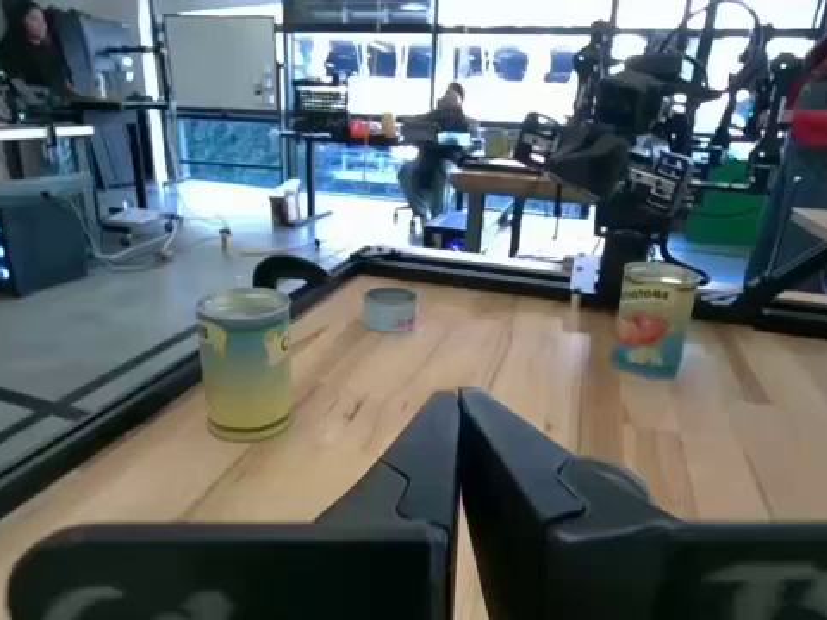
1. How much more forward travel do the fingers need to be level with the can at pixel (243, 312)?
27.6 centimetres
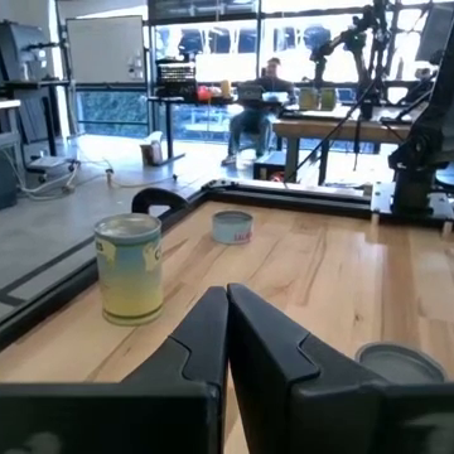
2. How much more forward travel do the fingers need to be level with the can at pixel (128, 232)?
27.6 centimetres
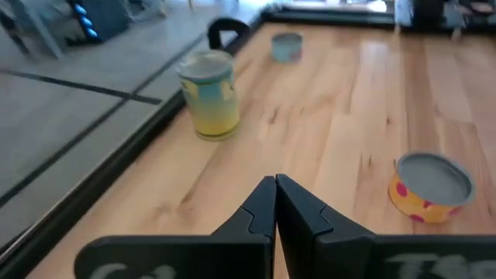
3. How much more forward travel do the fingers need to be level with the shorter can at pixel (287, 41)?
43.0 centimetres
